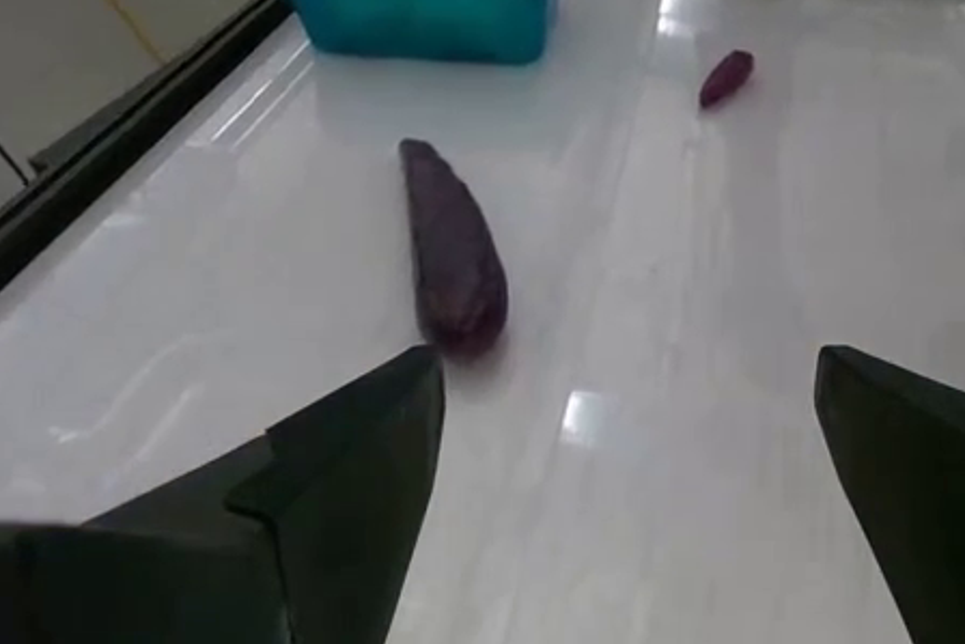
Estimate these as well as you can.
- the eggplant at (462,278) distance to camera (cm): 29.7
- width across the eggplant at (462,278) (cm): 3.6
